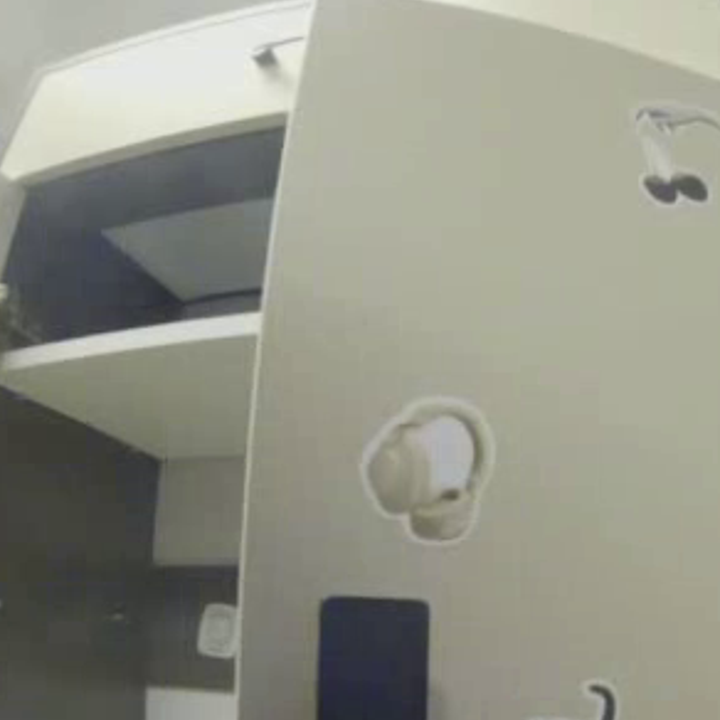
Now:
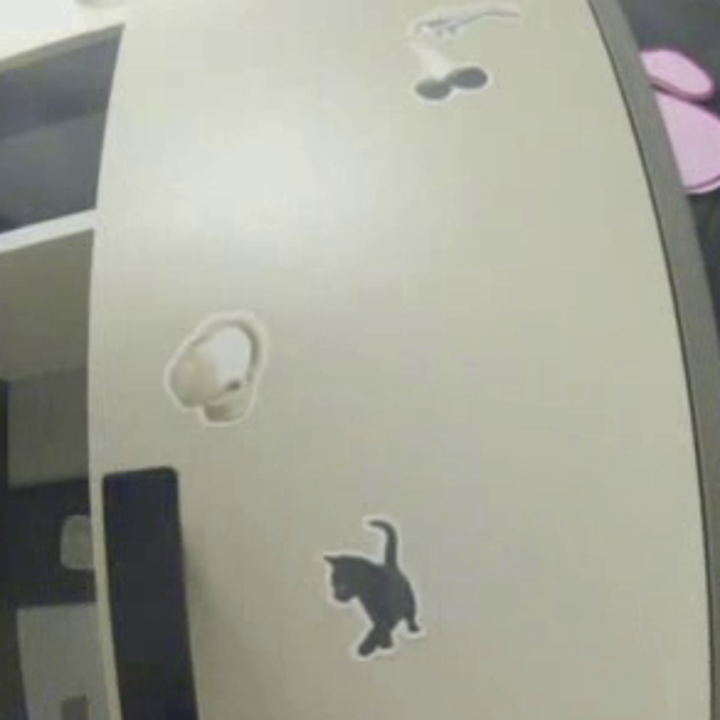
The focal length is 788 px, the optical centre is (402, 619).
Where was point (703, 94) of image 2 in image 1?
out of view
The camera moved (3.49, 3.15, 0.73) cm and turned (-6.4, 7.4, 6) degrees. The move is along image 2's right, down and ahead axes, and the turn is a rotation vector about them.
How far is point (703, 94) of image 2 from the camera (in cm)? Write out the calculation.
Match in image 1: out of view, so can't triangulate
Depth by eye ≈ 63.0 cm
